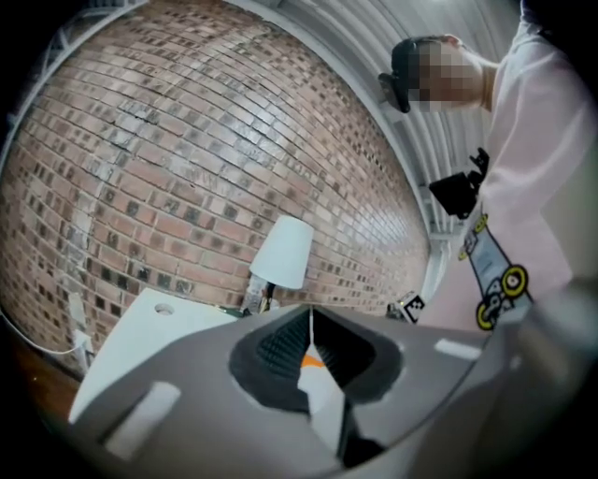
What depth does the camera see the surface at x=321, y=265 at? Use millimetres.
725 mm
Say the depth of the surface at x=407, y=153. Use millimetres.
1385 mm
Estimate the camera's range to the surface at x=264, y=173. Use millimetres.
511 mm
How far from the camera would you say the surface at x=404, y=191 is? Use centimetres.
135.5 cm
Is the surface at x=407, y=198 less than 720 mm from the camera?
no
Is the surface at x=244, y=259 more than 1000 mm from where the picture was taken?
no
